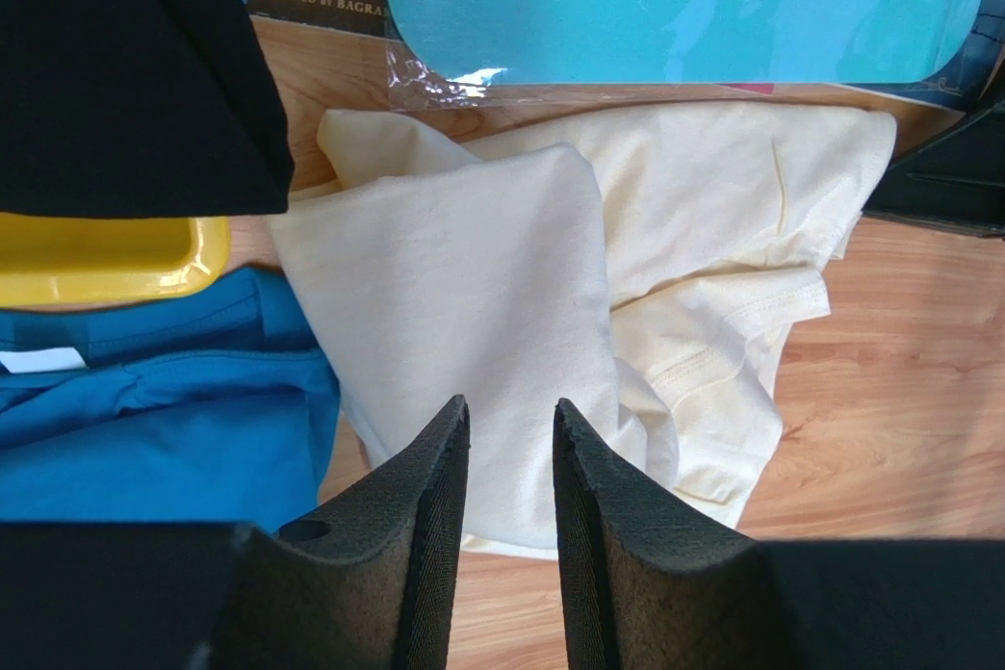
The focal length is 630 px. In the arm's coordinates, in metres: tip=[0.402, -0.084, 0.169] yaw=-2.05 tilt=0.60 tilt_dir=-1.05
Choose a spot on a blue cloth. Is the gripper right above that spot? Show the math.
Blue cloth: at (177, 432)
Spot straight below the gripper: (414, 277)
Offset right in the image: about -0.100 m
Offset up in the image: about -0.066 m
Image right, in the arm's axes = (cos(yaw), sin(yaw)) = (cos(-2.05), sin(-2.05)) = (-0.461, -0.887)
Image up, in the arm's axes = (-sin(yaw), cos(yaw)) = (0.887, -0.461)
Move = offset right * image right + offset up * image up = -0.100 * (-0.461, -0.887) + (-0.066) * (0.887, -0.461) = (-0.012, 0.119) m
Target = tip + move = (0.402, -0.084) + (-0.012, 0.119) = (0.390, 0.035) m
Length of the move = sqrt((-0.012)^2 + 0.119^2) = 0.120 m
Lined up (within 0.02 m)? 0.120 >= 0.02, so no
